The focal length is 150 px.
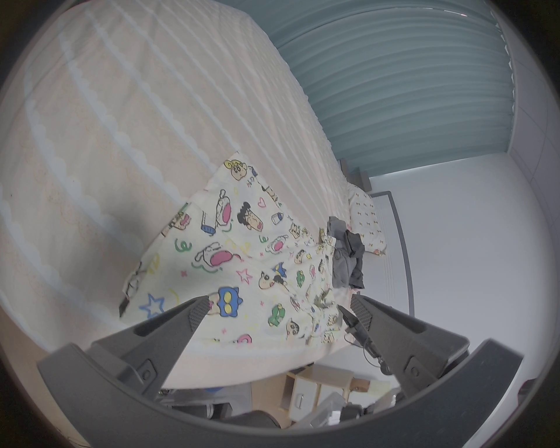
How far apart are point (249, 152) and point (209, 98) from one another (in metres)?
0.136

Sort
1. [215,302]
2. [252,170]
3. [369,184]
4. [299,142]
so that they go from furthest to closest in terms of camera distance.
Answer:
1. [369,184]
2. [299,142]
3. [252,170]
4. [215,302]

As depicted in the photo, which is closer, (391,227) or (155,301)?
(155,301)

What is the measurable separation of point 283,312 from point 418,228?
1.511 metres

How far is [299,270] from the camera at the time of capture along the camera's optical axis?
366 mm

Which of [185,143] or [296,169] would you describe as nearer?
[185,143]

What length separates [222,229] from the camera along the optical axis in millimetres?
205

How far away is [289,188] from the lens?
0.407 metres

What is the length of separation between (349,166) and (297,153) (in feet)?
4.967

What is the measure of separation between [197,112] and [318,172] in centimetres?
57.2

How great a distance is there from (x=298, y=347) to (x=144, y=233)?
1.330 ft

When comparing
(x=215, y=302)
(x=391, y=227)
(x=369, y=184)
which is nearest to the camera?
(x=215, y=302)

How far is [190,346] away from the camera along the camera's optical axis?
0.136 metres

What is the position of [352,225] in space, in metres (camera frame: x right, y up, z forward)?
(0.584, -0.010, 1.127)

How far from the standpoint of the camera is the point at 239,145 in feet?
0.889

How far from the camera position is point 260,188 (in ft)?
0.993

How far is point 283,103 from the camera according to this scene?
494 mm

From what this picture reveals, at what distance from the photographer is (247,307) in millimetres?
215

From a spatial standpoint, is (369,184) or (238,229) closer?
(238,229)

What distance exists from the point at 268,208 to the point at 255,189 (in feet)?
0.161

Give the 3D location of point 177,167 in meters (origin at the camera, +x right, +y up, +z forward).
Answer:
(-0.134, 0.075, 0.170)

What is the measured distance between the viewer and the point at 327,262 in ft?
1.870

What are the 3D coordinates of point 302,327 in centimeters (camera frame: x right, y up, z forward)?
(6.0, -26.2, 33.5)
